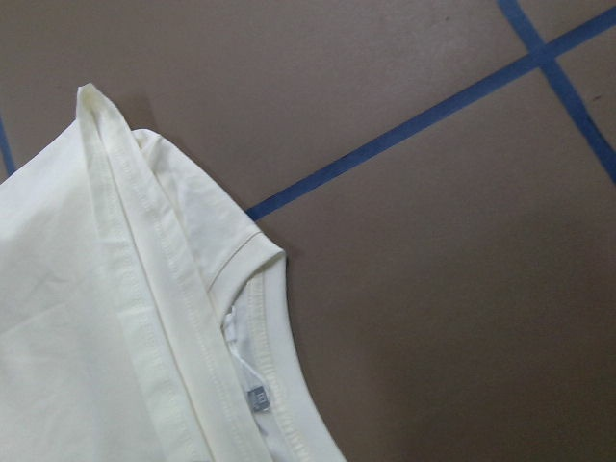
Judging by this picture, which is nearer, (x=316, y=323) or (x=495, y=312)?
(x=495, y=312)

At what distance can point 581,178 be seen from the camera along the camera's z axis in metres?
0.248

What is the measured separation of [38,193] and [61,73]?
0.347 ft

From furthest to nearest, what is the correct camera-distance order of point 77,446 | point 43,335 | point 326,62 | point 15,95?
1. point 15,95
2. point 43,335
3. point 77,446
4. point 326,62

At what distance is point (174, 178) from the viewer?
1.083 ft

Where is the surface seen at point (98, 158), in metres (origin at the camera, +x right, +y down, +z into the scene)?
(-0.168, -0.057, 0.356)

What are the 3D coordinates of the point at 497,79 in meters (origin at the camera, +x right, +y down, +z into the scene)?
(0.114, -0.091, 0.269)

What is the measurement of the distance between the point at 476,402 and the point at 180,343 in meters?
0.194

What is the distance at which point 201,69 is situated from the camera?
0.338 meters

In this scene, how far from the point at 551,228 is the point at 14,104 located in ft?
1.438

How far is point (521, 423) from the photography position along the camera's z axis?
243 millimetres

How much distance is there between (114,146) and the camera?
13.74 inches

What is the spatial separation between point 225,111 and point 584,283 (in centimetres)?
25.6

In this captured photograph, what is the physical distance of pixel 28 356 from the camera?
353 mm

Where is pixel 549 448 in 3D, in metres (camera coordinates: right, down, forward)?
(0.128, 0.117, 0.237)

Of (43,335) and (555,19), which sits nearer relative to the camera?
(555,19)

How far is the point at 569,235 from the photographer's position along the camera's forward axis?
9.72 inches

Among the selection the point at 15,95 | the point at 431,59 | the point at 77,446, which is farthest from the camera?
the point at 15,95

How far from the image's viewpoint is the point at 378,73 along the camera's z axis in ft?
0.964

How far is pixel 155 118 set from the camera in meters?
0.345

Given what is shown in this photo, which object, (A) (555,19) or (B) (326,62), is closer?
(A) (555,19)

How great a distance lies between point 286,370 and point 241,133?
0.548 ft

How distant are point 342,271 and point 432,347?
7.1 cm
